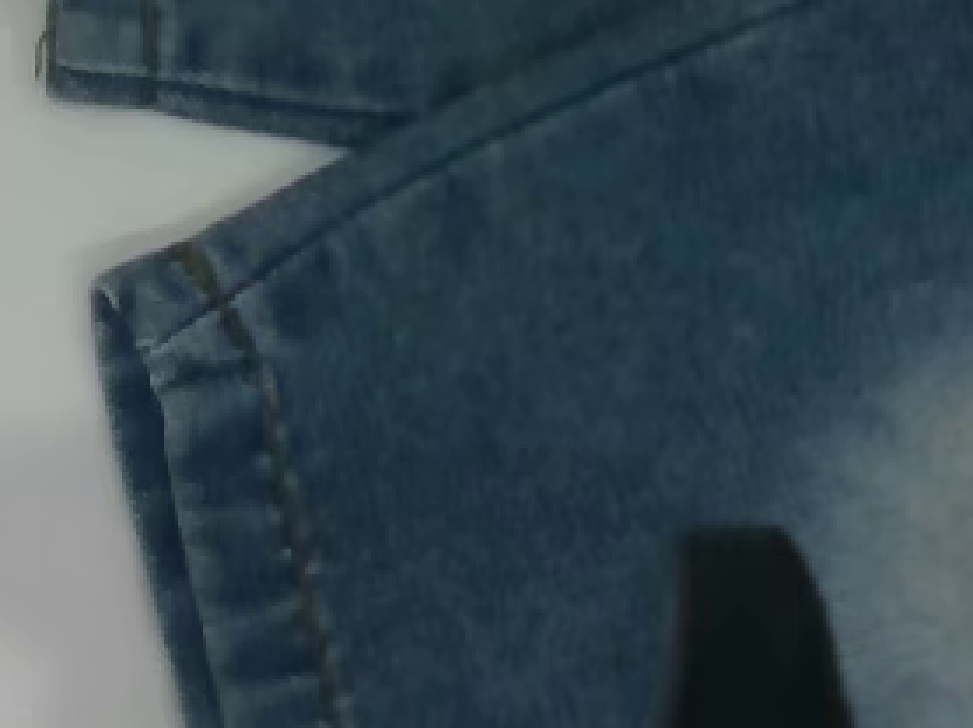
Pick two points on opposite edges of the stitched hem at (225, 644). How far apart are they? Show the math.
Physical size ~ 2.0 cm
Edges: (171, 658), (324, 621)
Size in the image = sqrt((324 - 171)**2 + (658 - 621)**2) = 157 px
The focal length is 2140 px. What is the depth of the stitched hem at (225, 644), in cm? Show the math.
Distance from the camera = focal length * physical size / size in the image = 2140 * 2.0 / 157 = 27.3 cm
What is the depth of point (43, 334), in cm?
28.6
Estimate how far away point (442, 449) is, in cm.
28.6
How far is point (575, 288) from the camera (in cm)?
29.2
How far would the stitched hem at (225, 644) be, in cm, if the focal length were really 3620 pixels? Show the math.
Distance from the camera = focal length * physical size / size in the image = 3620 * 2.0 / 157 = 46.1 cm
